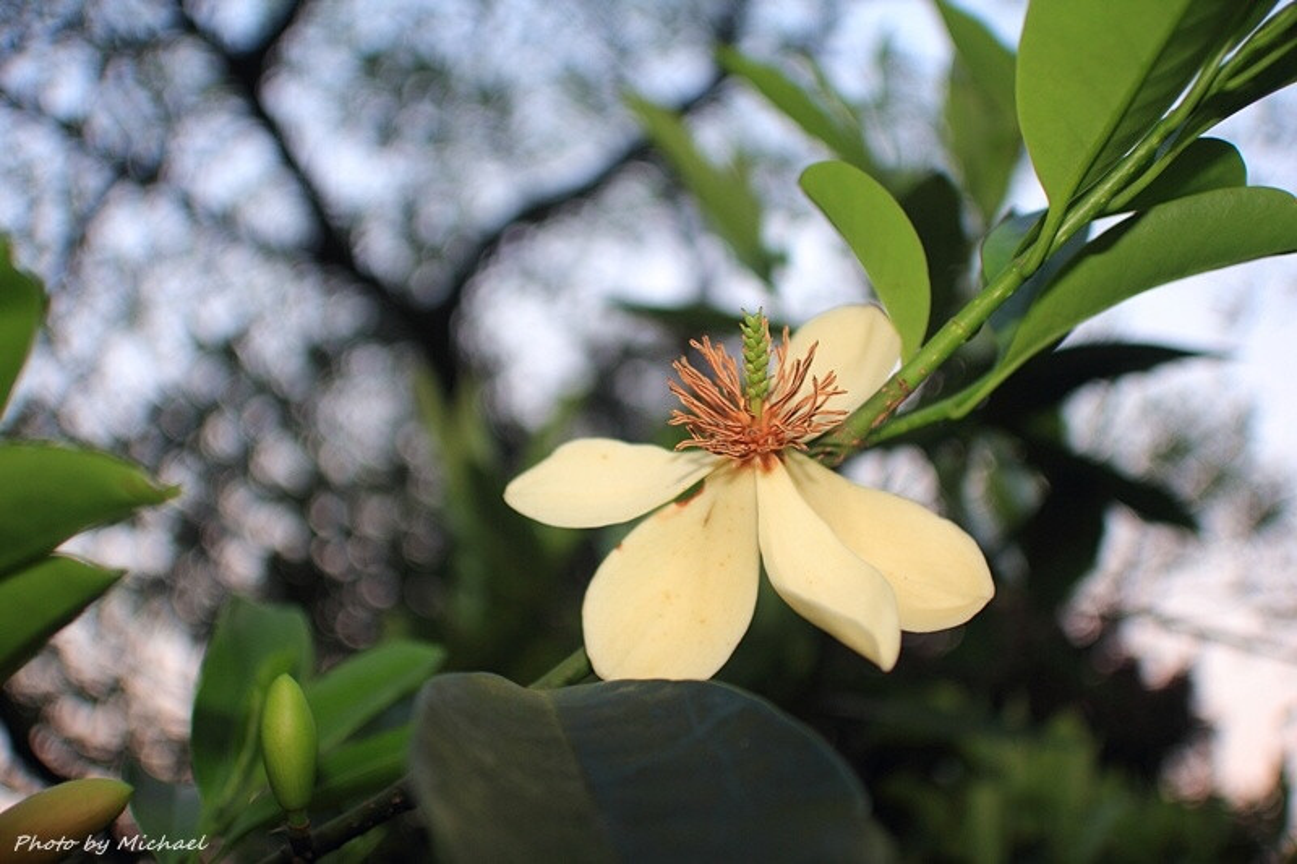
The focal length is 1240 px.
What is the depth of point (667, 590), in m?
0.10
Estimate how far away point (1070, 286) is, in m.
0.11
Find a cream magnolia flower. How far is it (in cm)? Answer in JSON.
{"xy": [757, 516], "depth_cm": 10.9}
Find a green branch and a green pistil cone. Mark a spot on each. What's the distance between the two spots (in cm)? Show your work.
Green branch: pixel (1015, 276), depth ≈ 10.0 cm
Green pistil cone: pixel (756, 359), depth ≈ 11.5 cm
Offset in the image plane ≈ 2.0 cm
Depth offset = 11.5 − 10.0 = 1.5 cm
Distance = √(offset in the image plane² + depth offset²) = √(2.0² + 1.5²) = 2.5 cm
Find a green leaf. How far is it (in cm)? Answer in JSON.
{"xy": [240, 697], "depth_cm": 13.8}
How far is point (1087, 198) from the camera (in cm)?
10.1
